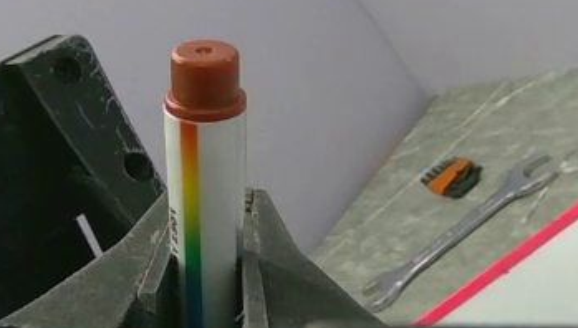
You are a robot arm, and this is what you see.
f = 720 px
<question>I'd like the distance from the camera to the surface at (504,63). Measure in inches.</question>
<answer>33.9 inches.</answer>
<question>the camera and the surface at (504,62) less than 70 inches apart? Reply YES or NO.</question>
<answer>YES.</answer>
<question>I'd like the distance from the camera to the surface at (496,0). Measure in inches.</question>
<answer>31.4 inches.</answer>
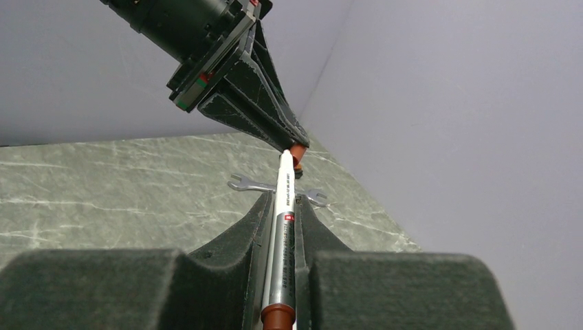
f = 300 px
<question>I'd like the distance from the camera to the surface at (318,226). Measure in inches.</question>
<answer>4.0 inches.</answer>
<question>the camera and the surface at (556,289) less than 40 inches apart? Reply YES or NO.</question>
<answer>YES.</answer>
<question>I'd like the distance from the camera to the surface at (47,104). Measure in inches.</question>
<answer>20.2 inches.</answer>
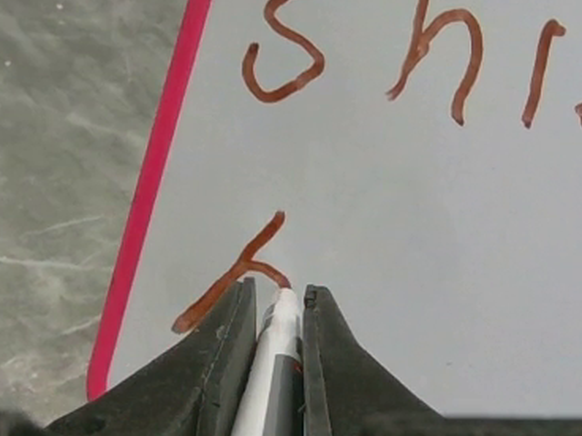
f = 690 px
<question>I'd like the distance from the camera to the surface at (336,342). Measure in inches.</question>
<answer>4.3 inches.</answer>
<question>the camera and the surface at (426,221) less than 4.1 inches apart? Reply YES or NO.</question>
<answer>NO.</answer>
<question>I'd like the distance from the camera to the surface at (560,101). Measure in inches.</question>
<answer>7.8 inches.</answer>
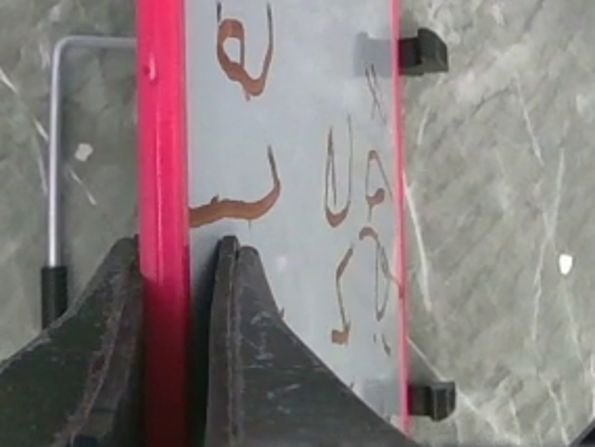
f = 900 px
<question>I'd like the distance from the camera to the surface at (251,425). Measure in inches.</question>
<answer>3.1 inches.</answer>
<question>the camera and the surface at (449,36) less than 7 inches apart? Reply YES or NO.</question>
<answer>NO.</answer>
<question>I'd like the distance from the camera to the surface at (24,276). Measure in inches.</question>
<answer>13.7 inches.</answer>
